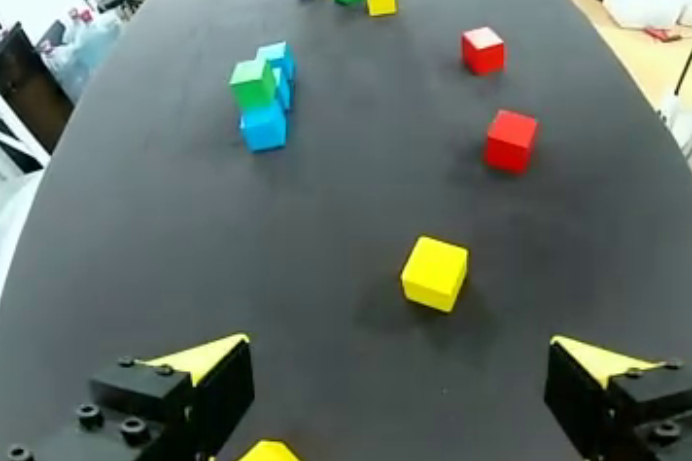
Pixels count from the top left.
To set a cup at the far right of the pair in the image, next to which object should it go, the blue cube @ (265, 127) or the red cube @ (510, 137)?
The red cube
Which direction, right or left as seen by the camera, moves the green cube @ (251, 82) horizontally farther from the red cube @ (510, 137)?
Left
Which direction should a lid resting on the yellow cube @ (432, 277) be shifted in the image to cover the blue cube @ (265, 127) instead, left or right?
Left
